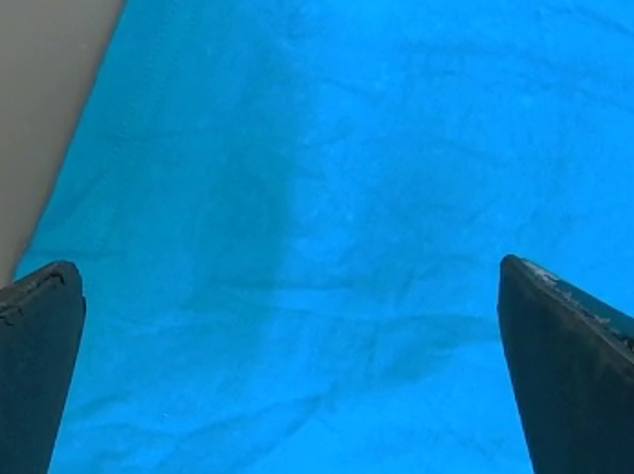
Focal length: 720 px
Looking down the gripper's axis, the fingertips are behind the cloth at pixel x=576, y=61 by 10 centimetres.
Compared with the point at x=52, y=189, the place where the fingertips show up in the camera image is lower.
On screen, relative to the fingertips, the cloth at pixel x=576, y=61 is higher.
